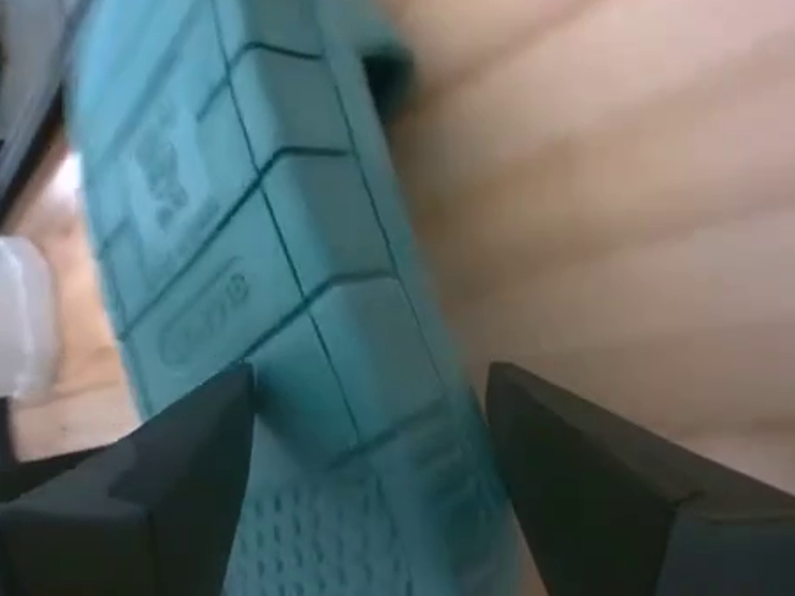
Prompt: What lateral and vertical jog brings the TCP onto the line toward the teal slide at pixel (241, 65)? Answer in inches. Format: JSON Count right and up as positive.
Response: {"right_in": -1.0, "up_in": 2.2}

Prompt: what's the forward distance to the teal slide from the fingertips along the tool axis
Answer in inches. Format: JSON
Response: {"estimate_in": 0.8}

